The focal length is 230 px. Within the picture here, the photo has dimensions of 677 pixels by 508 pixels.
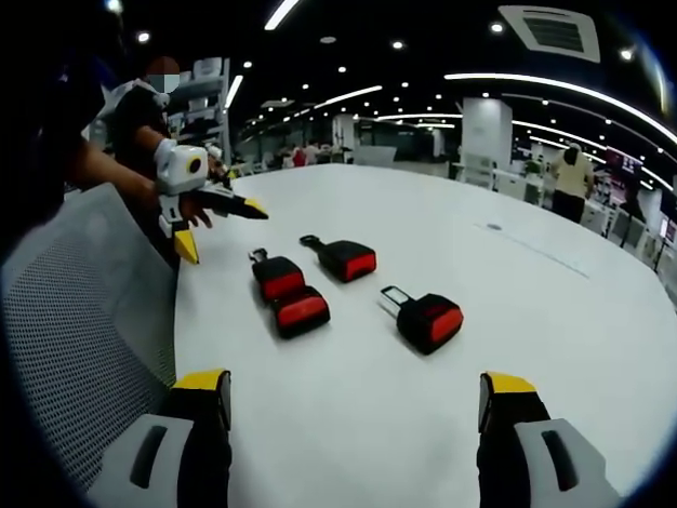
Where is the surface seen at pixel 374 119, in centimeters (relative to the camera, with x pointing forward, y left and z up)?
(568.9, -99.1, 385.6)

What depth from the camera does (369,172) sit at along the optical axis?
1.200 meters

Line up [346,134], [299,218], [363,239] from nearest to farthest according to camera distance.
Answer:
[363,239] < [299,218] < [346,134]

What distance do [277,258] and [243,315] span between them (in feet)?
0.283

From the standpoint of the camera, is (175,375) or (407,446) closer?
(407,446)

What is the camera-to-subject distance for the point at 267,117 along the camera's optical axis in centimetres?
529.5

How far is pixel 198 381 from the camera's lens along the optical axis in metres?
0.071

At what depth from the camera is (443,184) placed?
0.907 meters

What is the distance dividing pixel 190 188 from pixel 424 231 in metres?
0.424

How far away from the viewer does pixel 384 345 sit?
0.195m

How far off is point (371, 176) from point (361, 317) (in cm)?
94.7

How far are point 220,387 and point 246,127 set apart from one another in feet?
22.325

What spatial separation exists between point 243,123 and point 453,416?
6850 mm

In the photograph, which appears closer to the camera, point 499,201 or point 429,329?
point 429,329

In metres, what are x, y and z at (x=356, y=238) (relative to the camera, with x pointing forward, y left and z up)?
(0.410, -0.032, 0.028)

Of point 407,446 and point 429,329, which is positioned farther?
point 429,329

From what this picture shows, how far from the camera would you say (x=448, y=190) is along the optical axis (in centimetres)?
79.2

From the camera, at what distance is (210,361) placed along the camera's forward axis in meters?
0.178

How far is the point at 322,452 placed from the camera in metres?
0.110

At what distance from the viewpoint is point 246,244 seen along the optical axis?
41.1 cm

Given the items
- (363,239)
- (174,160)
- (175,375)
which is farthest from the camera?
(363,239)

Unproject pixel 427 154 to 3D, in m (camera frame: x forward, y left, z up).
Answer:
(5.554, -2.418, 2.781)

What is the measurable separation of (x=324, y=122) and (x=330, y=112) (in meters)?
0.330
